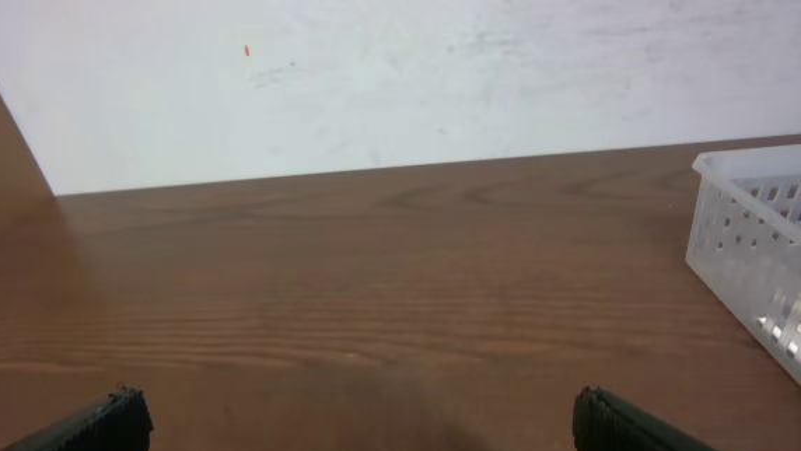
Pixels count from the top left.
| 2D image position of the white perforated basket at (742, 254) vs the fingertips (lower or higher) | Higher. |
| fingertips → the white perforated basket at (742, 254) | 33cm. |
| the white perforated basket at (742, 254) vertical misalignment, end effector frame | 6cm down. |
